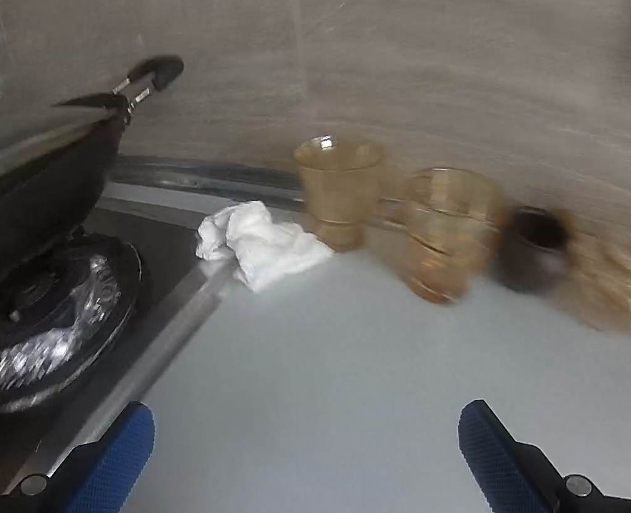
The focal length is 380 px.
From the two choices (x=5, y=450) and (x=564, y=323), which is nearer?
(x=5, y=450)

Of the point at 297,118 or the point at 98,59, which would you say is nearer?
the point at 297,118

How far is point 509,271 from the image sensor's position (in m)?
0.281

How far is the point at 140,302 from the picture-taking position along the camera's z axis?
0.977 ft

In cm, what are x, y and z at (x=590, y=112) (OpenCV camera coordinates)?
(21.6, -12.1, 23.0)

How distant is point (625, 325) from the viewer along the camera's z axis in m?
0.240

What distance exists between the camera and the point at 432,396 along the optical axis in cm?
22.8

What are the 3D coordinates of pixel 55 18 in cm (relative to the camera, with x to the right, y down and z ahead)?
(-36.1, -35.6, 37.5)

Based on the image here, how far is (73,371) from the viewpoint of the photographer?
0.793ft

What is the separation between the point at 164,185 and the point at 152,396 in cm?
31.0

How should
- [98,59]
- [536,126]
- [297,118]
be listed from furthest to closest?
[98,59] → [297,118] → [536,126]

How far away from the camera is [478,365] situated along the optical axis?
24.3 cm

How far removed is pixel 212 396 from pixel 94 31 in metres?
0.466

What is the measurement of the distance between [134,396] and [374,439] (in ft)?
0.545

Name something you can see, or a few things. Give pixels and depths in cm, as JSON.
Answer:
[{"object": "small dark cup", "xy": [533, 250], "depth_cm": 25.9}, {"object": "foil-lined burner", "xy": [51, 318], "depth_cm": 24.9}]

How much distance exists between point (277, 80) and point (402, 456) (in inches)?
13.05

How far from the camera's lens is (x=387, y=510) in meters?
0.172

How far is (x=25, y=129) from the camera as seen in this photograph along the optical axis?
0.632 ft
